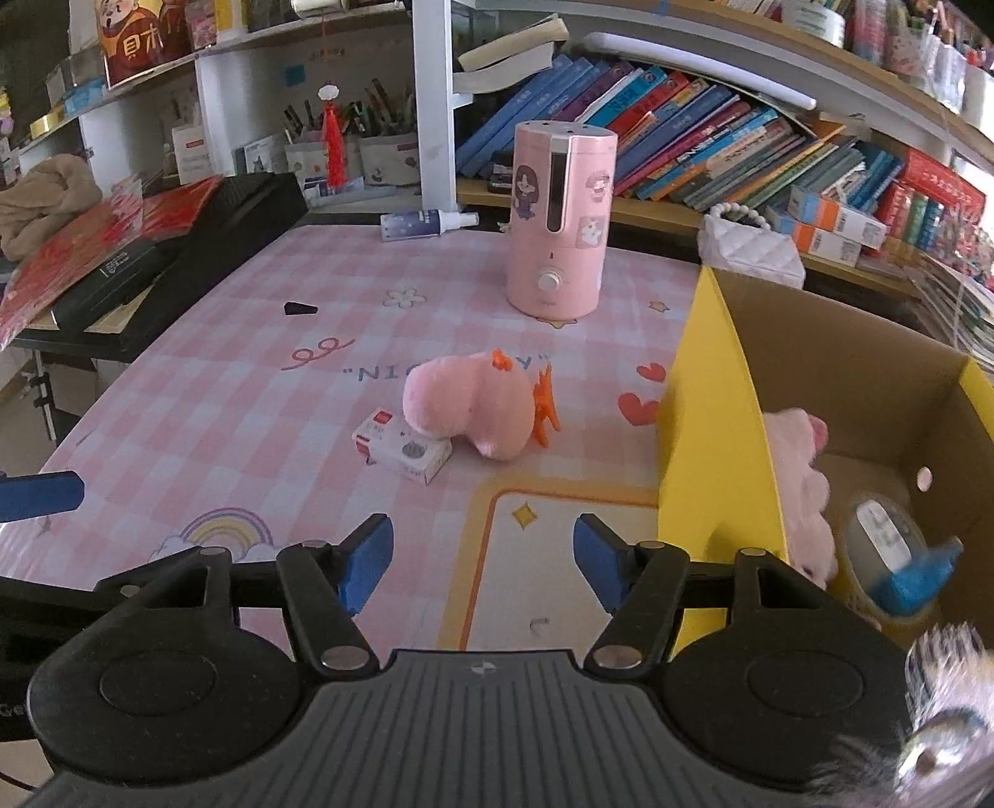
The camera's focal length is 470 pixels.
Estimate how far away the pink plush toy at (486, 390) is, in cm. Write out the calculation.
True span: about 5.4 cm
Opposite edges: (471, 441), (499, 351)
Apparent span = sqrt((499 - 471)^2 + (441 - 351)^2) = 94 px
Depth = focal length * true span / apparent span = 470 * 5.4 / 94 = 27.0 cm
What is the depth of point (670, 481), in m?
0.241
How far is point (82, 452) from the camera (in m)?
0.278
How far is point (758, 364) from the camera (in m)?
0.253
